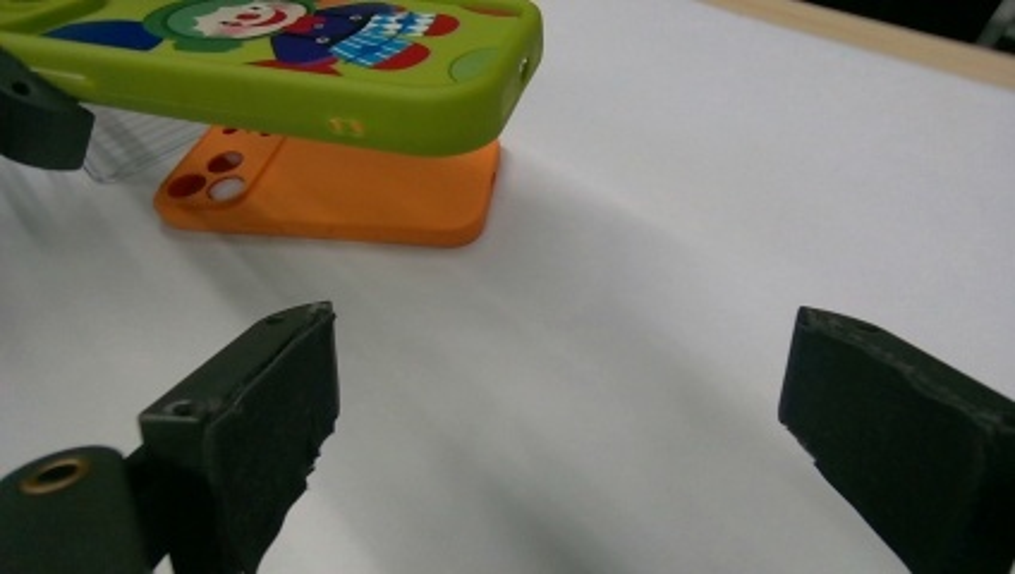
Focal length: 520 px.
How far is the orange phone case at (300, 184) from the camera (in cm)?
24.6
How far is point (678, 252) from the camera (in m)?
0.216
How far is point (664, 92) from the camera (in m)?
0.293
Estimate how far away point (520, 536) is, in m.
0.150
